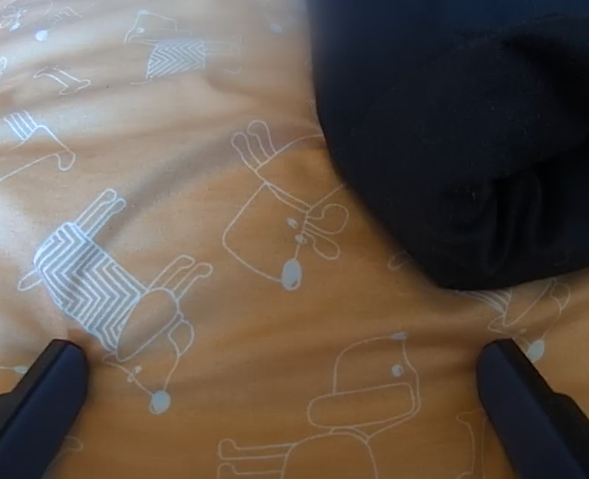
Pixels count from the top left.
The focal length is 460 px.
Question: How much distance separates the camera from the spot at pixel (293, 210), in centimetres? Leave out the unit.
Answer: 11.8

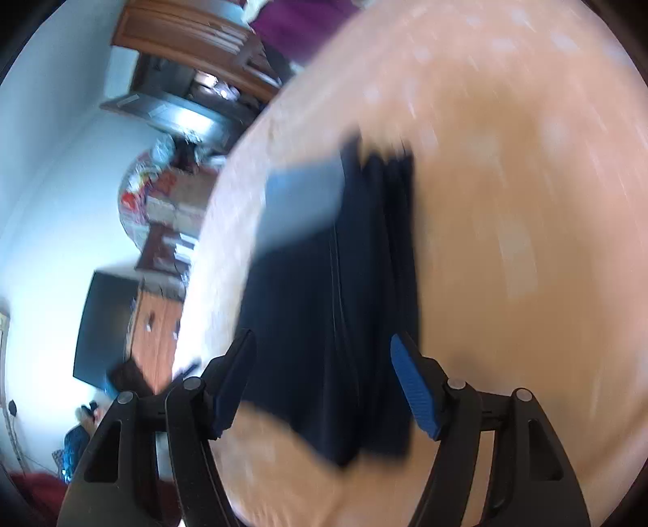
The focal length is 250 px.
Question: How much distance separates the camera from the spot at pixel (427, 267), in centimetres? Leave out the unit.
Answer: 14.1

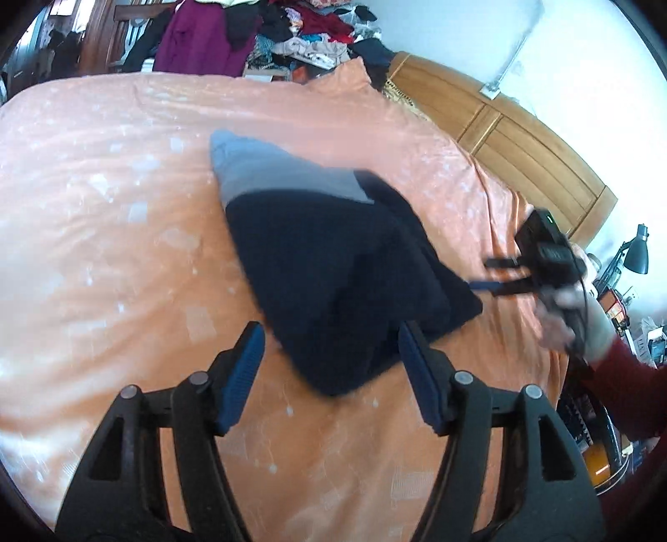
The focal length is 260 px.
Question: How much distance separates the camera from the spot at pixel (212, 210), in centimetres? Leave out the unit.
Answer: 22.5

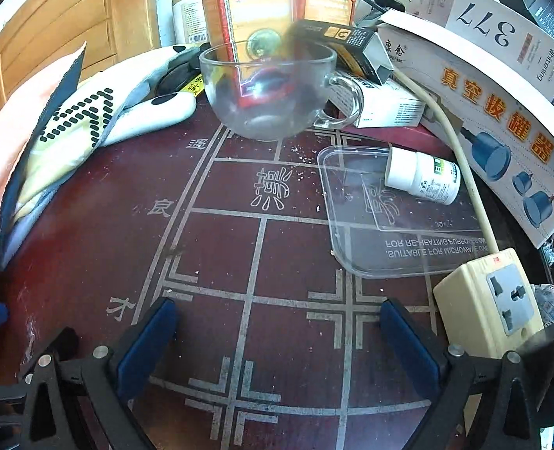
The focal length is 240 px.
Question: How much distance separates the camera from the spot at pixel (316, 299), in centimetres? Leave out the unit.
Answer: 13.8

